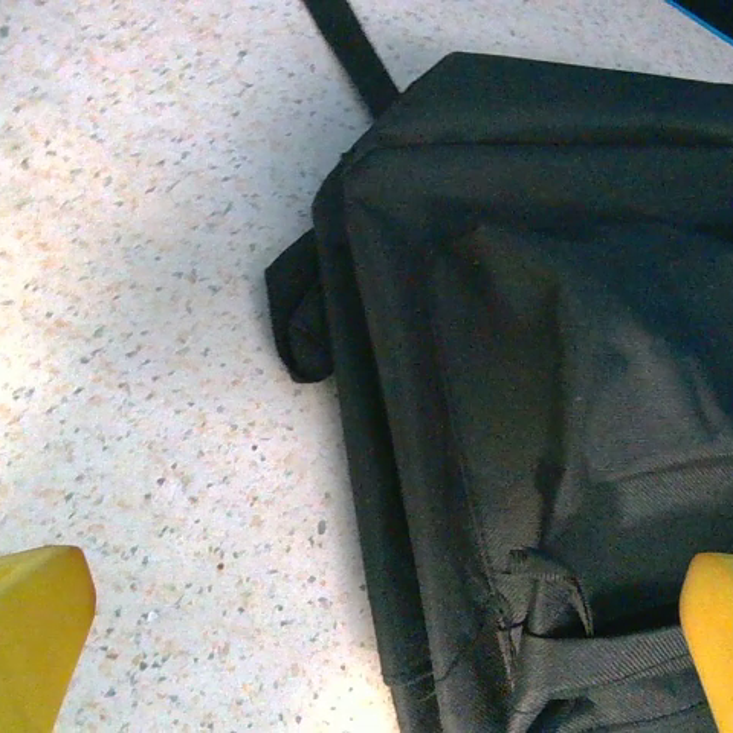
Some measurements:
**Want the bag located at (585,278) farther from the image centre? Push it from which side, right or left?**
left

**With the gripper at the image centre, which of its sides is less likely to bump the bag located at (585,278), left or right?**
left

